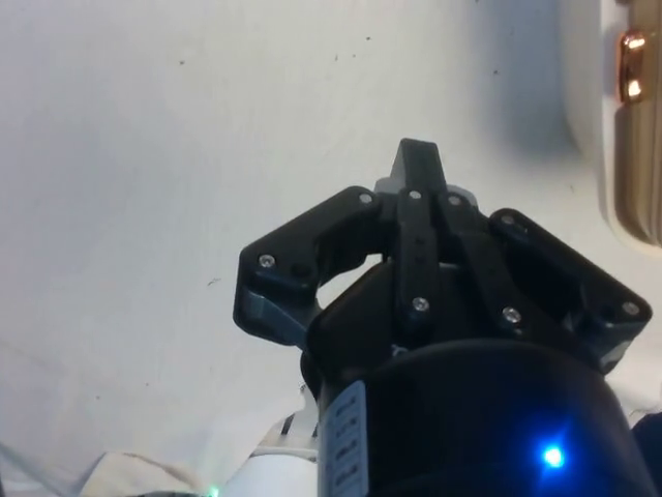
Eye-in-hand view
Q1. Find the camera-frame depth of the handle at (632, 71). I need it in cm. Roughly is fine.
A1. About 34 centimeters.

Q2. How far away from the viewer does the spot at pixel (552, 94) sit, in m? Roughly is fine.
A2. About 0.52 meters.

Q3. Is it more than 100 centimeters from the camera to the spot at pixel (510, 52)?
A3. No.

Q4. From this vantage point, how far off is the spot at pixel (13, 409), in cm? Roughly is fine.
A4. About 72 centimeters.

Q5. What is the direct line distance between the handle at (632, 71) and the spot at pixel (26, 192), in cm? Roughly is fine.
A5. About 47 centimeters.

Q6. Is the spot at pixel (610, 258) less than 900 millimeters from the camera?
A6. Yes.

